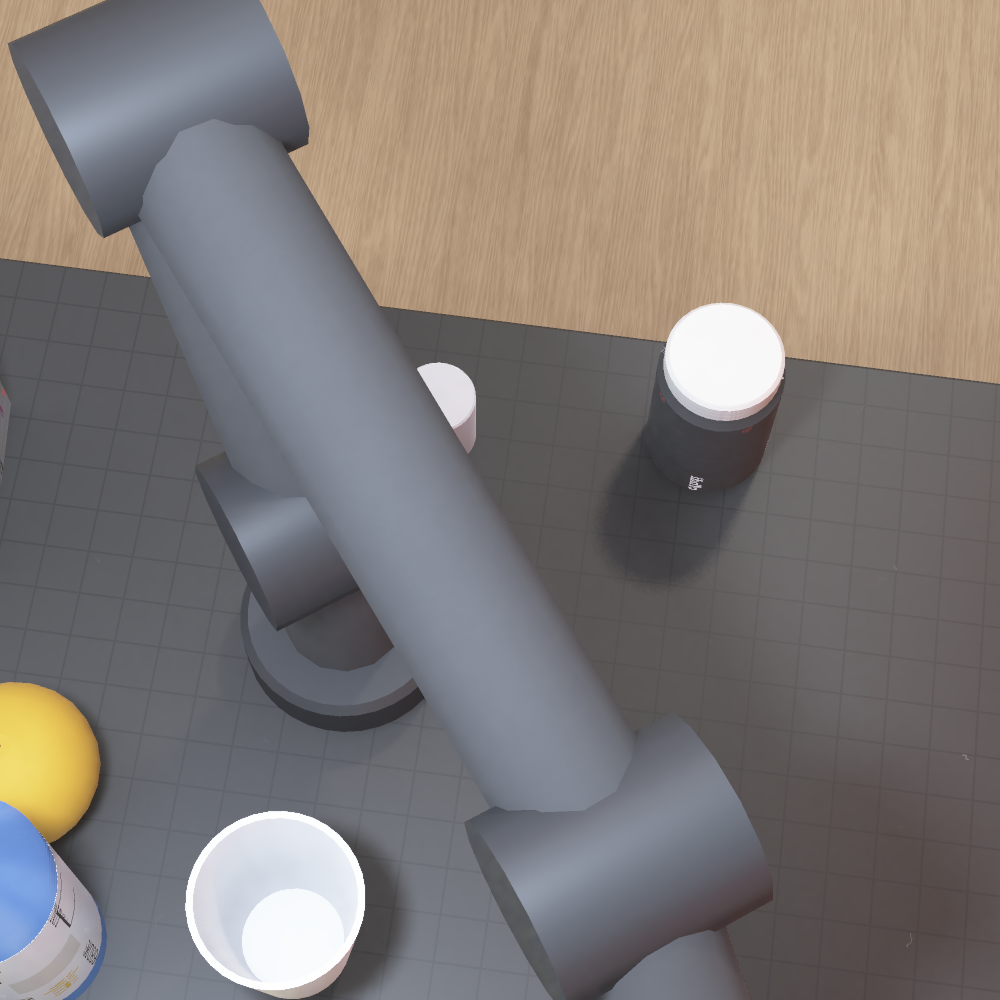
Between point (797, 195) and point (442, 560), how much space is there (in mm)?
1275

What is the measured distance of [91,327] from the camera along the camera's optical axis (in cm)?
113.3

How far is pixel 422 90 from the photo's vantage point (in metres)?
1.998

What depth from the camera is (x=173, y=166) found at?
2.503 feet

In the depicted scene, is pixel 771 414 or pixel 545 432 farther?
pixel 545 432

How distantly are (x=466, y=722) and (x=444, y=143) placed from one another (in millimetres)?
1283

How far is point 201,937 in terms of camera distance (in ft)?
3.030

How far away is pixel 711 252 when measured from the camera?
193.8 cm

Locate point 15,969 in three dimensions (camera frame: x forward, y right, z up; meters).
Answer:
(0.906, -0.201, -0.195)

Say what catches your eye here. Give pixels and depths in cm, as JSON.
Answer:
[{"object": "jar", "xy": [715, 396], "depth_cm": 101.0}]

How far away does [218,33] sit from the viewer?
0.759 meters

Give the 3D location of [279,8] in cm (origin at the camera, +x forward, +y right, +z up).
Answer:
(202.9, -20.5, 45.7)

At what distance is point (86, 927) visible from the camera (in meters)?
0.964

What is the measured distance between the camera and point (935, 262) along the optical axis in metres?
1.936

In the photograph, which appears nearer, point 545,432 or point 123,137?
point 123,137

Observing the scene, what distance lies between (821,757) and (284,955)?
0.272m

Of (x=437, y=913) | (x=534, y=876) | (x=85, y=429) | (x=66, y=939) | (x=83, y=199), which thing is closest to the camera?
(x=534, y=876)

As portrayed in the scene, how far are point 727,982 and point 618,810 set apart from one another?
0.078 meters
